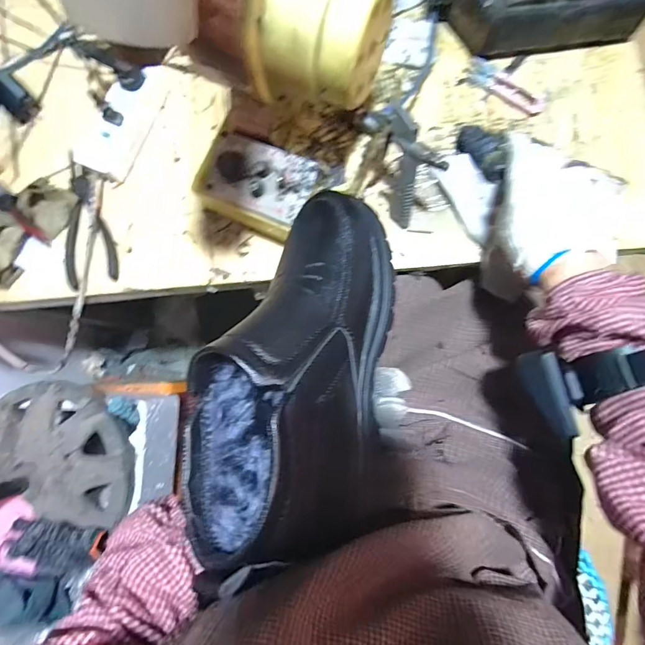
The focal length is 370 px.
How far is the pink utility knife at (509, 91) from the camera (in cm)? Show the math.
Opposite edges: (469, 66), (544, 108)
Real size across the line of sight ≈ 10.2 cm
Size in pixels = √((544 − 469)² + (108 − 66)²) = 86 px
Depth = focal length × real size ÷ size in pixels = 370 × 10.2 ÷ 86 = 43.9 cm
